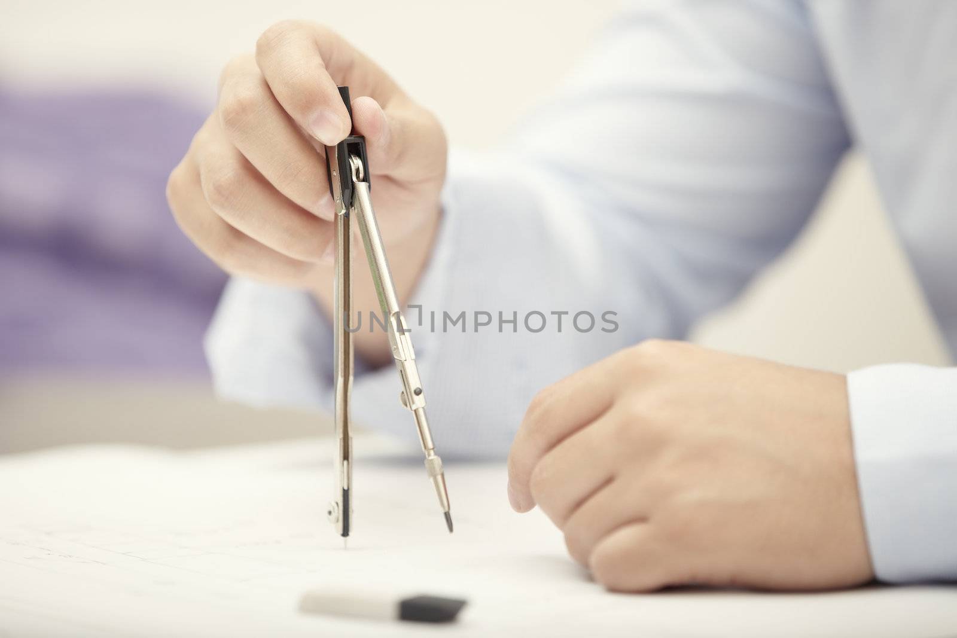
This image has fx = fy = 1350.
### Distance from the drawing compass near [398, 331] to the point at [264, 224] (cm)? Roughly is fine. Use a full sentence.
Taking depth into account, the point at [264, 224] and the drawing compass near [398, 331] are 7 cm apart.

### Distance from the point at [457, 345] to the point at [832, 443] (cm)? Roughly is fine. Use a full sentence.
Taking depth into account, the point at [832, 443] and the point at [457, 345] are 23 cm apart.

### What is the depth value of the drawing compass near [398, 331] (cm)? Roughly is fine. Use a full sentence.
Seen from the camera, the drawing compass near [398, 331] lies at a depth of 41 cm.

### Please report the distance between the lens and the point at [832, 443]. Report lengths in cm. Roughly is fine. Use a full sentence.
The z-distance from the camera to the point at [832, 443] is 38 cm.

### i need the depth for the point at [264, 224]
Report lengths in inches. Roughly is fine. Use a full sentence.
The point at [264, 224] sits 18 in from the camera.

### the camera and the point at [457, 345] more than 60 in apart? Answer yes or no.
No

